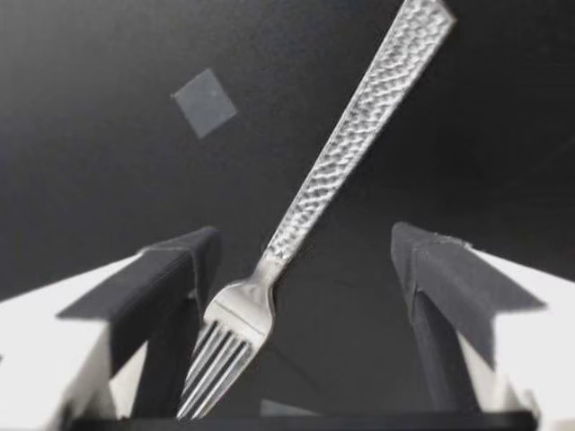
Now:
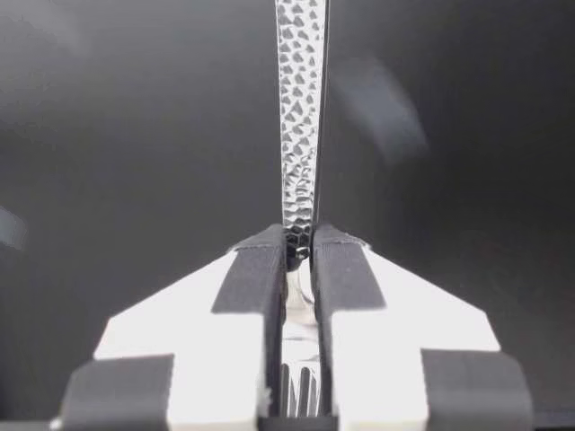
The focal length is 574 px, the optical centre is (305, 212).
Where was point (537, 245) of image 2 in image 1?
[361, 177]
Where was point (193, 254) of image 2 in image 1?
[39, 268]
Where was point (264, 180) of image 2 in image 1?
[75, 173]
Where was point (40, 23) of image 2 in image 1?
out of view
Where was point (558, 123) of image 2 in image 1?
[340, 36]
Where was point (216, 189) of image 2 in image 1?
[34, 195]
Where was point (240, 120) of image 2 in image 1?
[29, 116]
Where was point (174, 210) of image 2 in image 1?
[5, 227]
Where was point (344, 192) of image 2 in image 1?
[155, 167]
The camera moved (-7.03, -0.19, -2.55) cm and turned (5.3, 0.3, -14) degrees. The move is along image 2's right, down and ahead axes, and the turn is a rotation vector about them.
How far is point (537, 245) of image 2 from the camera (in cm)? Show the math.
Match in image 1: (361, 177)
Lens distortion: small
Without the rotation = (361, 177) rotated by (-5.3, -0.3, 14) degrees = (358, 244)
Parallax in x = 358 − 537 = -179 px
Pixels from centre = 358 − 305 = 53 px
Depth = (focal length × move right − pixels from centre × move ahead) / parallax = (574 × (-7.03) − 53 × (-2.55)) / (-179) = (-4035.22 − (-135.15)) / (-179) = -3900.07 / (-179) = 21.8 cm
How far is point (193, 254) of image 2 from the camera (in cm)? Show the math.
Match in image 1: (39, 268)
Lens distortion: small
Without the rotation = (39, 268) rotated by (-5.3, -0.3, 14) degrees = (21, 254)
Parallax in x = 21 − 193 = -172 px
Pixels from centre = 21 − 305 = -284 px
Depth = (focal length × move right − pixels from centre × move ahead) / parallax = (574 × (-7.03) − (-284) × (-2.55)) / (-172) = (-4035.22 − 724.2) / (-172) = -4759.42 / (-172) = 27.7 cm
